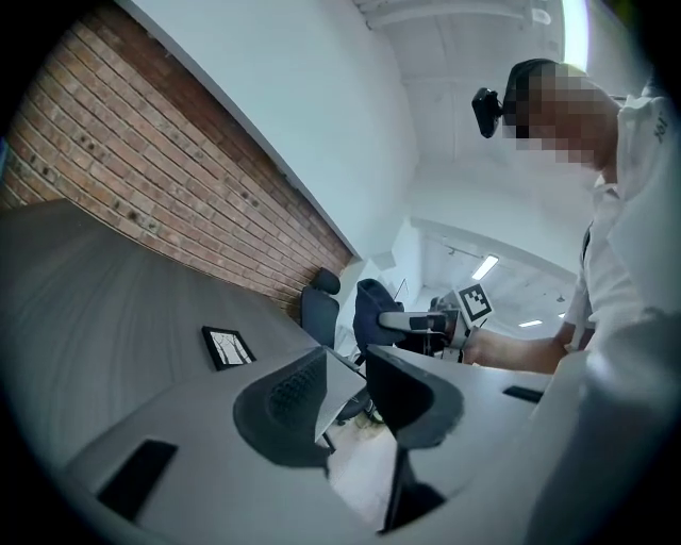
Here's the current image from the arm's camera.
> Give me the range from the camera to the spot at (445,212). A rough figure will do. Reply in plain English.
Close to 143 centimeters.
> Distance of the spot at (391,334) relative to the spot at (259,246)? A rough figure will do. Reply in plain English.
roughly 86 centimeters
> Is it the case that the spot at (391,334) lies farther from the camera than the spot at (281,334)? (yes/no)
No
> Can you tell me whether the spot at (259,246) or the spot at (431,217) is closer to the camera? Reply in plain English.
Closer: the spot at (259,246)
> Let me know the depth of the spot at (208,197). A rough figure will do. Reply in plain English.
Looks like 56 centimeters.
> If I drew a straight line from the spot at (208,197) to the spot at (281,334), how long would it be? A rough figure will do. Reply in plain English.
The distance is about 69 centimeters.
> What's the distance from my viewpoint to the spot at (475,256)? A rough figure will do. Reply in plain English.
That's 280 centimeters.
